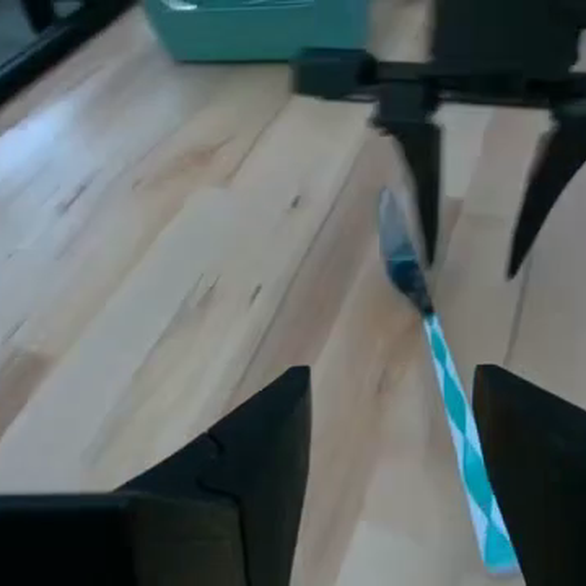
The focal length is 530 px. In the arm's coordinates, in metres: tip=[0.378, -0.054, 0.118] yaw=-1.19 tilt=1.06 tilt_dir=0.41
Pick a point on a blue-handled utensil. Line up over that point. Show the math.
Blue-handled utensil: at (396, 243)
Where the gripper would land: (390, 555)
Error right in the picture ≈ 0.014 m
Error up in the picture ≈ 0.166 m
Picture right, in the arm's axes = (cos(yaw), sin(yaw)) = (cos(-1.19), sin(-1.19)) = (0.372, -0.928)
Picture up, in the arm's axes = (-sin(yaw), cos(yaw)) = (0.928, 0.372)
Move = error right × picture right + error up × picture up = 0.014 × (0.372, -0.928) + 0.166 × (0.928, 0.372) = (0.159, 0.049) m
Goal = tip + move = (0.378, -0.054) + (0.159, 0.049) = (0.537, -0.005) m
Distance to move = √(0.159² + 0.049²) = 0.166 m
Already lined up (within 0.02 m)? 0.166 ≥ 0.02, so no
